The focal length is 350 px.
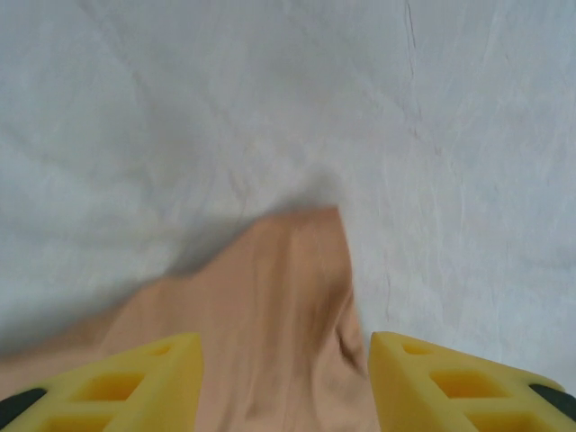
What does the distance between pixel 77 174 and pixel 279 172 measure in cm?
7.2

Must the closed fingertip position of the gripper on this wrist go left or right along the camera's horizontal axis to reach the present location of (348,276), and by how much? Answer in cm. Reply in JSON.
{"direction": "right", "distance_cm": 2.8}

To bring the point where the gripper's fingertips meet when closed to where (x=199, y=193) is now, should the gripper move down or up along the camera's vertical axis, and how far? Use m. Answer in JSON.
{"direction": "up", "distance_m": 0.044}

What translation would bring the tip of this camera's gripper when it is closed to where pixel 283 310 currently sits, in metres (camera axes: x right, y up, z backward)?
(-0.001, -0.006, -0.061)

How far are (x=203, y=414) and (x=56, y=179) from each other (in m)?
0.112

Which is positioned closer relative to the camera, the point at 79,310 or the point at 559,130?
the point at 79,310

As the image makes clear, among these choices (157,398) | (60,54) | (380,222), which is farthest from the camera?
(380,222)

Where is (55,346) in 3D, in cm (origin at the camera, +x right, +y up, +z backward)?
(-8.3, -4.7, -12.7)

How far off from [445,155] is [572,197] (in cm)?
9.7

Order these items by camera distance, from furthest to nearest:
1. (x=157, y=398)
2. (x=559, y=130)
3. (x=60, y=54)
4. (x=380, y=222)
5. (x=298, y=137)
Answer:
(x=559, y=130), (x=380, y=222), (x=298, y=137), (x=60, y=54), (x=157, y=398)

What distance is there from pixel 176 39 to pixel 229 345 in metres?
0.120

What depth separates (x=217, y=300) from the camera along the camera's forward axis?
144mm

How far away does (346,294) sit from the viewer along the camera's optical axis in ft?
0.521

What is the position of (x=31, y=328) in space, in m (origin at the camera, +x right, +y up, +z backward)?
(-0.089, -0.040, -0.124)

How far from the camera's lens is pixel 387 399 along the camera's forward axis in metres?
0.080

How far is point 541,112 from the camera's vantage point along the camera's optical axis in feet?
0.588

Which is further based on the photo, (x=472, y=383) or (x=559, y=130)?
(x=559, y=130)

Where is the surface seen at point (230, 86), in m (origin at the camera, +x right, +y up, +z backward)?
(-0.019, 0.048, -0.129)

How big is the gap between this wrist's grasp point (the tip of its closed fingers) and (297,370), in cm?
7.9

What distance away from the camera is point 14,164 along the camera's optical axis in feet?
0.369

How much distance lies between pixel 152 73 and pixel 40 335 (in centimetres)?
10.1

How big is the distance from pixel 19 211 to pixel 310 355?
0.129 meters

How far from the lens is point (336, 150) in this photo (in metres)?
0.147

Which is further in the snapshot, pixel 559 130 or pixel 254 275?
pixel 559 130

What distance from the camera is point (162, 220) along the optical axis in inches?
5.15

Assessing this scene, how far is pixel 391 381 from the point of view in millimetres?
77

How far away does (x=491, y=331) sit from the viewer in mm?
200
